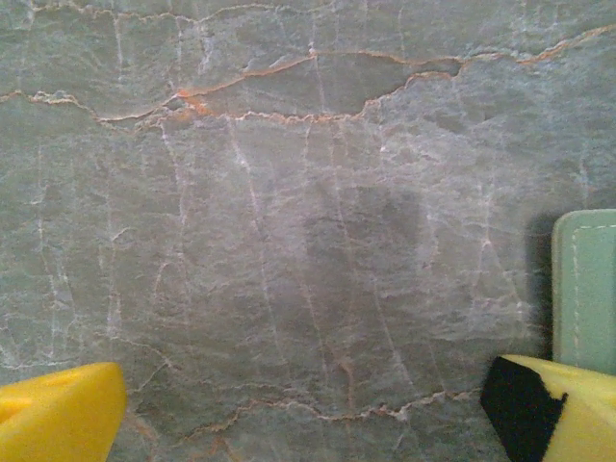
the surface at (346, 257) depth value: 9.7 cm
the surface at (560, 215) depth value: 8.9 cm
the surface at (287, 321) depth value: 9.9 cm
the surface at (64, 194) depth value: 10.8 cm
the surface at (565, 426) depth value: 6.9 cm
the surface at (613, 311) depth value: 8.8 cm
